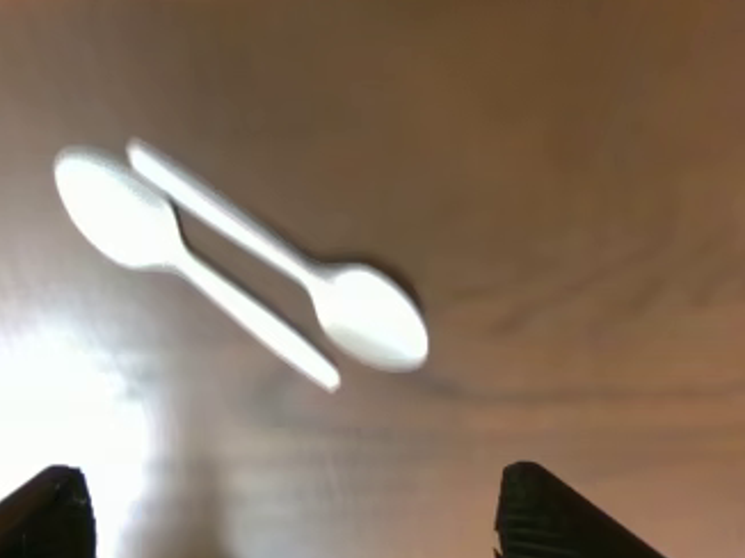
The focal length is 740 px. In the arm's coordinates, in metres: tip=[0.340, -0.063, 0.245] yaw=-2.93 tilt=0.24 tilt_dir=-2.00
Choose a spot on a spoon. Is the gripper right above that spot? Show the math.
Spoon: at (122, 216)
Going straight down, the gripper lands at: (204, 195)
Error right in the image ≈ -0.038 m
Error up in the image ≈ -0.009 m
Image right, in the arm's axes = (cos(yaw), sin(yaw)) = (cos(-2.93), sin(-2.93)) = (-0.978, -0.210)
Image up, in the arm's axes = (-sin(yaw), cos(yaw)) = (0.210, -0.978)
Move = error right · image right + error up · image up = -0.038 · (-0.978, -0.210) + (-0.009) · (0.210, -0.978) = (0.035, 0.017) m
New position = tip + move = (0.340, -0.063) + (0.035, 0.017) = (0.375, -0.046) m
Distance to move = √(0.035² + 0.017²) = 0.039 m
Lined up (within 0.02 m)? 0.039 ≥ 0.02, so no
